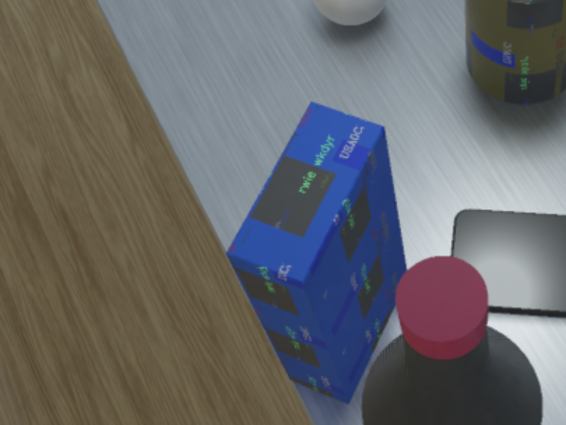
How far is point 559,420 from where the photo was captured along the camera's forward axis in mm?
616

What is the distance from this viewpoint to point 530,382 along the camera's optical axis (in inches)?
16.88

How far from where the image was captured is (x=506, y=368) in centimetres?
40.9

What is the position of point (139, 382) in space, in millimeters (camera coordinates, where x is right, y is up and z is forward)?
(-201, -240, 1547)

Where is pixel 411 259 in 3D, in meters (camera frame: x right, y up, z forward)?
(0.082, -0.030, 0.679)

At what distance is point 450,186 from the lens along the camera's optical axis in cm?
69.8

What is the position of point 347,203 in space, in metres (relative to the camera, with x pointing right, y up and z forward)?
(0.030, 0.004, 0.501)

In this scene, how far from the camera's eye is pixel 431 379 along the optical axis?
1.221 ft

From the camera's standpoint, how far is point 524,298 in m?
0.645

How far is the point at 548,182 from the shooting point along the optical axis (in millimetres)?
687

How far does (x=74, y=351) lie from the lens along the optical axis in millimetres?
1586

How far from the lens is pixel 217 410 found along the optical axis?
150.7 centimetres
